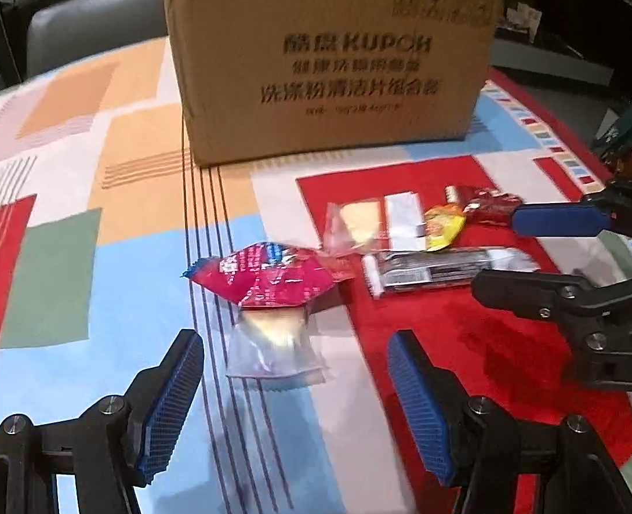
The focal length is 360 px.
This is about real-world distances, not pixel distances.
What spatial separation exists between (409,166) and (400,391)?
196mm

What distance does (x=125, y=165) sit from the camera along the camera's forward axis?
25.2cm

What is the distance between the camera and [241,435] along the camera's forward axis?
14.2 centimetres

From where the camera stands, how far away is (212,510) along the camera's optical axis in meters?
0.120

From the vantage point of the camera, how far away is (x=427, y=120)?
0.260 metres

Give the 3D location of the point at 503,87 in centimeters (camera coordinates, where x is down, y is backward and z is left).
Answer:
(-21.9, -38.3, -25.0)

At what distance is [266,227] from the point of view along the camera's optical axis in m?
0.218

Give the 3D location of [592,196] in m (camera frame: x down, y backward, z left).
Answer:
(-0.030, -0.146, -0.148)

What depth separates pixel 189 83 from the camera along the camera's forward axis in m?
0.190

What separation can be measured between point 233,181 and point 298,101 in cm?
7.2

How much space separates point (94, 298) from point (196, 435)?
0.102 meters

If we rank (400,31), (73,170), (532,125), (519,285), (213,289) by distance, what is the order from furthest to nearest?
(532,125) > (73,170) > (400,31) > (213,289) > (519,285)

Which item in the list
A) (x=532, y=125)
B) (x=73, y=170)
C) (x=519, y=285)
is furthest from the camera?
(x=532, y=125)

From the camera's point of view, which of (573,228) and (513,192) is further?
(513,192)

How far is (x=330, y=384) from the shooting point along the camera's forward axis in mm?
160

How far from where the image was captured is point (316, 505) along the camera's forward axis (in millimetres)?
125

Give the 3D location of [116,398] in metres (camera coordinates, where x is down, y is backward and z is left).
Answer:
(0.036, -0.074, 0.049)

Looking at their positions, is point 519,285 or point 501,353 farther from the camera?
point 501,353

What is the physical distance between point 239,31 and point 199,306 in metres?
0.158

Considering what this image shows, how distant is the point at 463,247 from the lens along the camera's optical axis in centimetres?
20.0

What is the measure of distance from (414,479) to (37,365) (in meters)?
0.203

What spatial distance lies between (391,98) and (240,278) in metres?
0.172

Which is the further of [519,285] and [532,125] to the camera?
[532,125]
